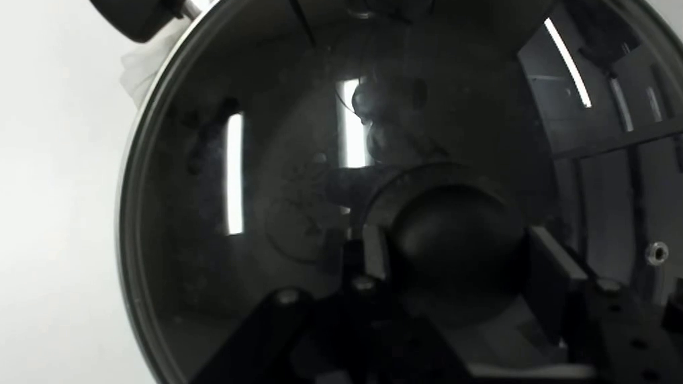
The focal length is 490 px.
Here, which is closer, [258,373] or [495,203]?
[258,373]

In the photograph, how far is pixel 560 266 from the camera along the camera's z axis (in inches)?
5.35

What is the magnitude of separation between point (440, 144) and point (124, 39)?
0.699ft

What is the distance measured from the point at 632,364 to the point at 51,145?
342mm

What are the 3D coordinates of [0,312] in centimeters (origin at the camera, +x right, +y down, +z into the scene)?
(-22.2, 7.9, 33.0)

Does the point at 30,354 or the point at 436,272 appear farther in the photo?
the point at 30,354

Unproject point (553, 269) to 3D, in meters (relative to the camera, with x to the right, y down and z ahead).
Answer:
(0.061, 0.022, 0.139)

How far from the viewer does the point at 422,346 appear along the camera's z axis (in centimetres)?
9.4

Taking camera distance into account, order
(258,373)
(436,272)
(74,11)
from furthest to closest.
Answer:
(74,11), (436,272), (258,373)

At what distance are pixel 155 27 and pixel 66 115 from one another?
0.427 ft

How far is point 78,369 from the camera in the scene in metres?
0.328

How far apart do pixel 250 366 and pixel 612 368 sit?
0.068m

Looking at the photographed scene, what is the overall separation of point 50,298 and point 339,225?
0.211 m

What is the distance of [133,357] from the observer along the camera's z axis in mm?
327

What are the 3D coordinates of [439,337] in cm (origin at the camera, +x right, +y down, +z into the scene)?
(2.0, 2.9, 9.7)

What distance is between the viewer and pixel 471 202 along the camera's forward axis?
156 mm

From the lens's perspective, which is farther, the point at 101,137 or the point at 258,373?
the point at 101,137

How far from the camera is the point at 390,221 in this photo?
6.26 inches

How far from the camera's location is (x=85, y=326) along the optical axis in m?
0.327

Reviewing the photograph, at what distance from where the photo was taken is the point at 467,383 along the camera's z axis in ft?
0.277

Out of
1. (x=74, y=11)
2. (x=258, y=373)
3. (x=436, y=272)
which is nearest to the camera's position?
(x=258, y=373)

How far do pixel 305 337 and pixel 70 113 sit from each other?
28.2 centimetres

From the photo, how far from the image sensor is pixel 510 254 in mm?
155
